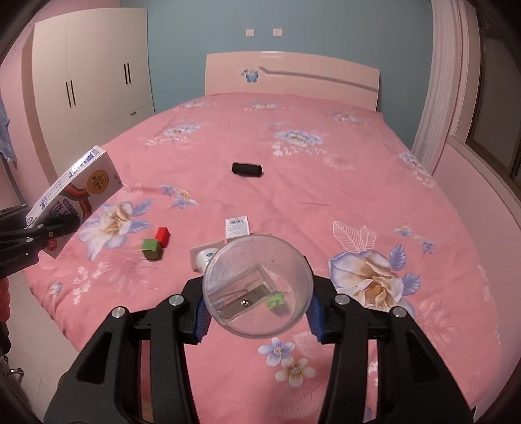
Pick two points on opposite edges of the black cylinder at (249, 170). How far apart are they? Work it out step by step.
Physical span ≈ 9.0 cm
Edge pixels: (231, 169), (262, 171)
Span in the image = √((262 - 231)² + (171 - 169)²) = 31 px
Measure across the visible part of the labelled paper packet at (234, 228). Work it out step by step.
Physical span ≈ 4.4 cm
Edge pixels: (225, 230), (249, 226)
Span in the image = √((249 - 225)² + (230 - 226)²) = 24 px
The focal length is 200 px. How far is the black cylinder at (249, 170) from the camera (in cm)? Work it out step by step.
Distance from the camera = focal length × physical span / span in the image = 200 × 9.0 / 31 = 58.1 cm
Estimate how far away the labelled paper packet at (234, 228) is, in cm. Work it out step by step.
Distance from the camera = focal length × physical span / span in the image = 200 × 4.4 / 24 = 36.7 cm
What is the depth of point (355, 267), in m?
0.33
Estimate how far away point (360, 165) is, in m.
0.65
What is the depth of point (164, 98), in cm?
205.3
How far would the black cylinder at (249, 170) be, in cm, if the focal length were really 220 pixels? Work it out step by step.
Distance from the camera = focal length × physical span / span in the image = 220 × 9.0 / 31 = 63.9 cm
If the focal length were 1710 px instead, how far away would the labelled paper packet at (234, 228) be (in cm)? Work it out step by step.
Distance from the camera = focal length × physical span / span in the image = 1710 × 4.4 / 24 = 313.5 cm
